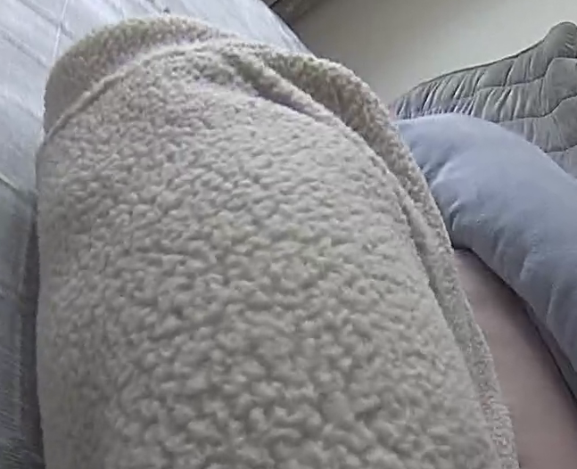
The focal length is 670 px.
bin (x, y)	no bin visible
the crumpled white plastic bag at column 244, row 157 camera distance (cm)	not in this picture
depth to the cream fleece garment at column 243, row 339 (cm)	14
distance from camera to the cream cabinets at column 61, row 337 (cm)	not visible
